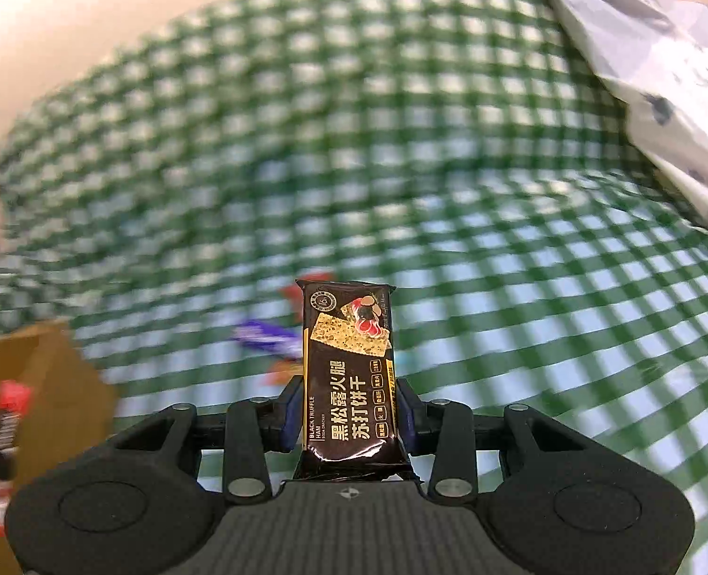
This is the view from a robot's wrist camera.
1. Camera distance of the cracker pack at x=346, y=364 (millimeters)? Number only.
141
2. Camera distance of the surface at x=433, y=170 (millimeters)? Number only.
519
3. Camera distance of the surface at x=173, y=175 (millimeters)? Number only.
500
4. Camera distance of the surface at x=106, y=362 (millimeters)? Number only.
411
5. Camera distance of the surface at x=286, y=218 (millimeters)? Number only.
533
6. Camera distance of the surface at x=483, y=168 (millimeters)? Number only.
523
